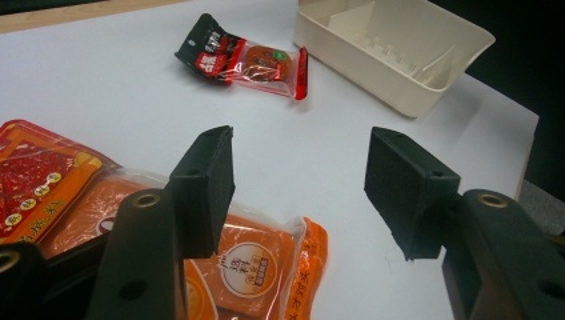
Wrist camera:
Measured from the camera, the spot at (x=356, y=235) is 245 mm away.
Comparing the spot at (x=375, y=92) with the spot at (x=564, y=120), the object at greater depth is the spot at (x=564, y=120).
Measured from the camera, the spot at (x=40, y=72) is 280 mm away.
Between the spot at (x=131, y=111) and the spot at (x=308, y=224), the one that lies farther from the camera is the spot at (x=131, y=111).
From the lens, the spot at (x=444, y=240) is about 80 mm away.
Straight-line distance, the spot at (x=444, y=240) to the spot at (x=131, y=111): 280 mm.
